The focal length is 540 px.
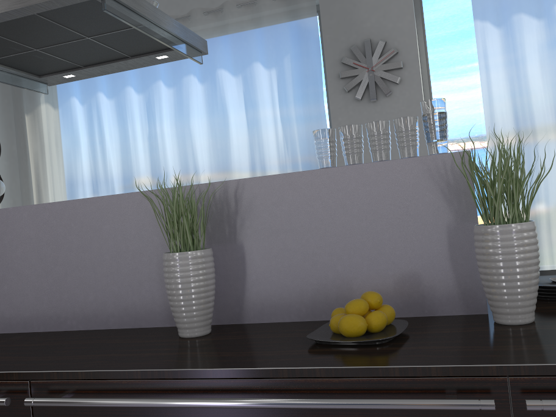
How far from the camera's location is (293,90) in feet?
15.4

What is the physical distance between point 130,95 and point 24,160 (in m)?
1.37

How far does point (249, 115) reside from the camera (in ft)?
15.6

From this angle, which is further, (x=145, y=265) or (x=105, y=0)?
(x=105, y=0)

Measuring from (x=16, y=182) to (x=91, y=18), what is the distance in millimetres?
3963

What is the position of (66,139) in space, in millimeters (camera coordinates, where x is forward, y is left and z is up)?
(5348, 2087, 682)

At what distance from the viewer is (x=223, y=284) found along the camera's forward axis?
169cm

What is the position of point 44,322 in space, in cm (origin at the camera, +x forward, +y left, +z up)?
(190, 81, -40)

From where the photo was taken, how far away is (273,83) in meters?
4.69

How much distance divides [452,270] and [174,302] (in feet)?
2.56

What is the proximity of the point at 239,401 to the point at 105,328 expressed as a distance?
859mm

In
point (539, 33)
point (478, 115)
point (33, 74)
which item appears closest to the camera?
point (33, 74)

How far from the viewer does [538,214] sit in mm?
4135

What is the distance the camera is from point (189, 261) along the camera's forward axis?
59.9 inches

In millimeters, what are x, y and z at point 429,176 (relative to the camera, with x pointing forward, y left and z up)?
(1506, -421, 88)

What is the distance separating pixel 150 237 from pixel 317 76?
3169mm

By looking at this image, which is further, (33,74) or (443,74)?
(443,74)

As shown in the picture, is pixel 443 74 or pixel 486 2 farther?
pixel 443 74

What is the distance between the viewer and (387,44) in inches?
171

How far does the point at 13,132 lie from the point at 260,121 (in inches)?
107

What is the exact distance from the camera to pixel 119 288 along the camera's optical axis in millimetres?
1804

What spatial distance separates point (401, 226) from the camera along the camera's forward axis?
5.02 ft

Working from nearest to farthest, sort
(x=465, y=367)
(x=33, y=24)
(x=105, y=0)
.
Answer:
(x=465, y=367), (x=105, y=0), (x=33, y=24)
